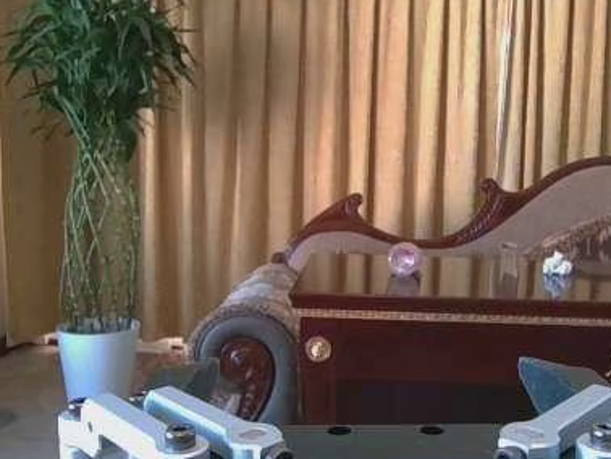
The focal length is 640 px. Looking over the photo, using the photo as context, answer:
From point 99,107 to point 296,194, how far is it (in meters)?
1.089

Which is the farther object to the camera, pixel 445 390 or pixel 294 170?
pixel 294 170

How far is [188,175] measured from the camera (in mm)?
3221

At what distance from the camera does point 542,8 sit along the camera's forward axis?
306.7 cm

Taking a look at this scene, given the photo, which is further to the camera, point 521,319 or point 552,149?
point 552,149

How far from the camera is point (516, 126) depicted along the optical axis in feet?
10.191

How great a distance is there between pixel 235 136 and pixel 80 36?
98.8 cm

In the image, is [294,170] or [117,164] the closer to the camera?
[117,164]

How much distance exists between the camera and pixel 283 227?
10.699 feet

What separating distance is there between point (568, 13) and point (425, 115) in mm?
868

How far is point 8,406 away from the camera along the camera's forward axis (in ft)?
8.798

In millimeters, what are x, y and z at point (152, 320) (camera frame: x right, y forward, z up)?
(-777, 3309, -468)

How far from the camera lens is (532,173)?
10.241 ft

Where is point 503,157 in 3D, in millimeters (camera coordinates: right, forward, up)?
(989, 3121, 359)

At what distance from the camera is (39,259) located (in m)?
3.386

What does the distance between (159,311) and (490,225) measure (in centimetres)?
172.0

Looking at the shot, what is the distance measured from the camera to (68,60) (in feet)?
7.950
